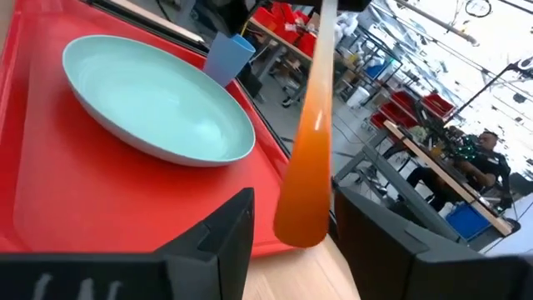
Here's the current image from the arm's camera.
If someone said the camera shows the cup on the gripper's left, would you agree or disagree?
agree
Which side should I shove the tray at x=97, y=198 from, left or right, so it slides out of the frame across the closer side edge?
right
In an upside-down mirrored copy of this picture, flipped only top to bottom, which half holds the part of the tray at x=97, y=198: left or right?
left
In the camera view, is neither 'the gripper is left of the cup' nor 'the cup is right of the gripper' false?
no
